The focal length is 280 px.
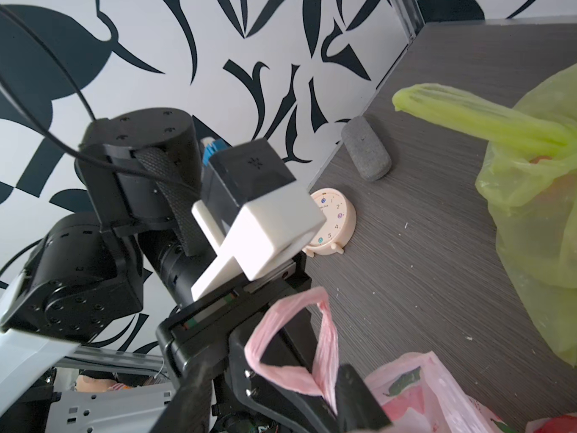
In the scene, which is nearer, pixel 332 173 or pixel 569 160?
pixel 569 160

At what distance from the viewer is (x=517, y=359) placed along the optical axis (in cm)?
33.8

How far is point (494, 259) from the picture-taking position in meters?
0.391

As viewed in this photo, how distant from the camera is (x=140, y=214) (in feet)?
0.601

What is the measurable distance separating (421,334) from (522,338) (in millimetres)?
113

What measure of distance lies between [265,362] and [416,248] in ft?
1.283

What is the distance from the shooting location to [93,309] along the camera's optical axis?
0.648 ft

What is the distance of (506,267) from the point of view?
347mm

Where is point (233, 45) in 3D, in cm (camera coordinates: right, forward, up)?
(-10.5, 52.5, 29.6)

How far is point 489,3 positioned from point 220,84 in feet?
1.694

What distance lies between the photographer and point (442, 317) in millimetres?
403

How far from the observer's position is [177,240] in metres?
0.200

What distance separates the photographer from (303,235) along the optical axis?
109 mm

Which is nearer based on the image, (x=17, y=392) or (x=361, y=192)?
(x=17, y=392)

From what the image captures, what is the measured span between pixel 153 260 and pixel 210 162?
0.133 m

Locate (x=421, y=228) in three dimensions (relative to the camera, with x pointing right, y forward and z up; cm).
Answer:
(21.5, 46.9, -1.8)

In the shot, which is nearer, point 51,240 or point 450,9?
point 51,240
